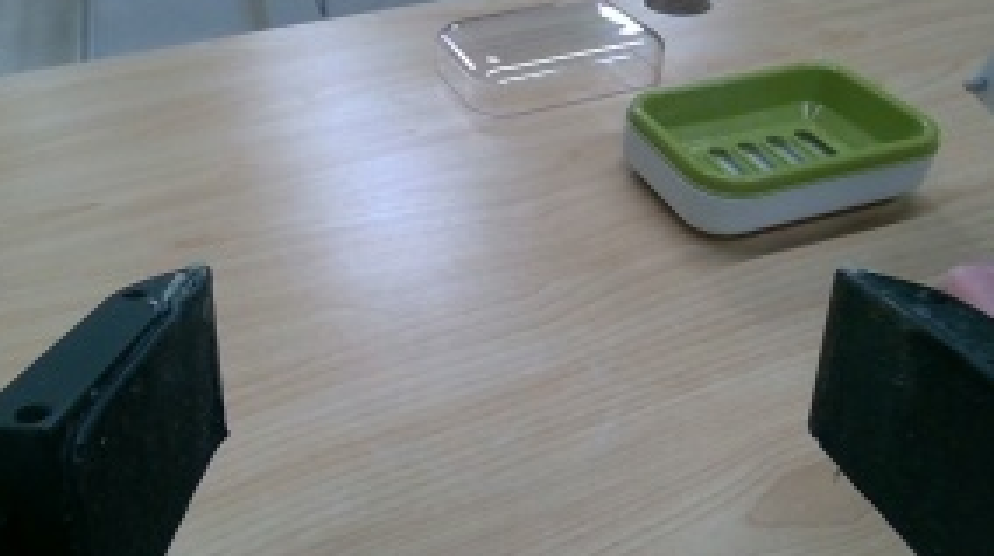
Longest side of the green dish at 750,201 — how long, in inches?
5.5 in
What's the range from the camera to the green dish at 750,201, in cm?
33.5 cm
